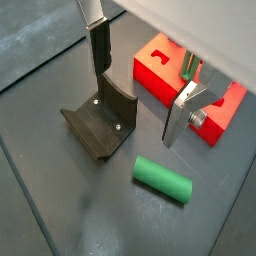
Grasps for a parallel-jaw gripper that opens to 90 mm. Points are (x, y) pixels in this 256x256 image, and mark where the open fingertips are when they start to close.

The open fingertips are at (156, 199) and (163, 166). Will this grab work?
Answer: Yes

